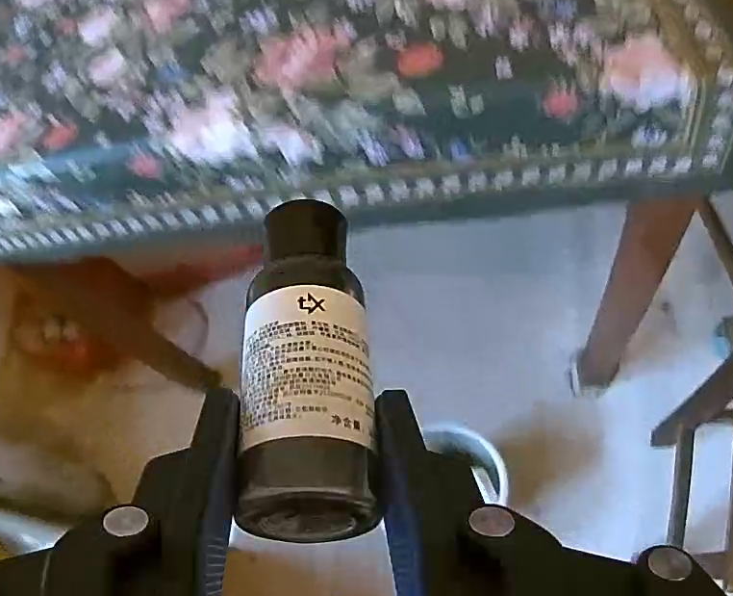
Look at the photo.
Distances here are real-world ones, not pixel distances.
(1) Judging from the image, how far is the spot at (114, 422) from the spot at (569, 397)?
Solution: 85 cm
(2) Say which is more distant from the camera: the dark floral cloth at pixel (316, 80) or the white printed label at pixel (309, 388).
Solution: the dark floral cloth
(3) which one closer to camera, the spot at (316, 419) or the spot at (114, 422)?
Solution: the spot at (316, 419)
(4) how far the white printed label at pixel (309, 388) from the dark floral cloth at pixel (316, 80)
Solution: 27 cm
(5) How much is the distance from the spot at (584, 139) to the spot at (218, 360)?
Solution: 92 cm
(6) distance from camera to the spot at (569, 397)?
Solution: 94 cm
(7) Give me the range from the camera to the spot at (218, 360).
Solution: 112 cm
